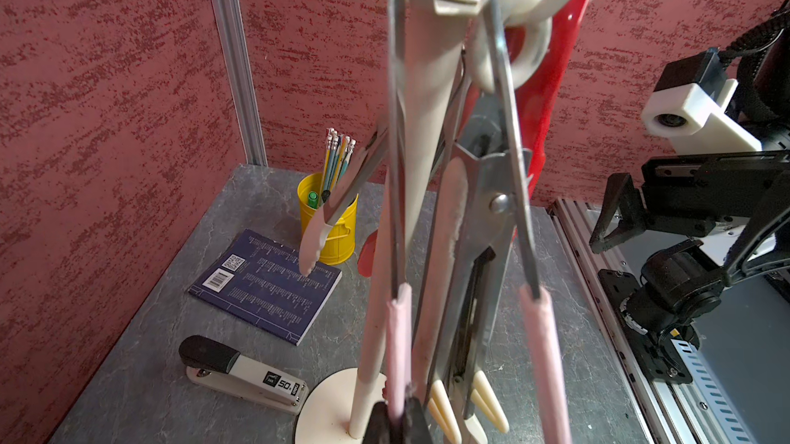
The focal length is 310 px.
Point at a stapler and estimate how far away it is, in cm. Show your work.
Pixel: (244, 376)
Opposite edges: (179, 352), (304, 397)
Span in the image = √((304 - 179)² + (397 - 352)²) = 133 px
Physical span ≈ 14.7 cm
Depth = focal length · physical span / span in the image = 310 · 14.7 / 133 = 34.3 cm
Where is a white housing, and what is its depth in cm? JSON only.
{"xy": [693, 113], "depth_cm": 22.3}
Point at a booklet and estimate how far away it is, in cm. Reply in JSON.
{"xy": [268, 286], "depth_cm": 47.7}
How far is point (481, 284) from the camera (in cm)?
11.7
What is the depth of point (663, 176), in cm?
29.5
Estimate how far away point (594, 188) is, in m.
0.744
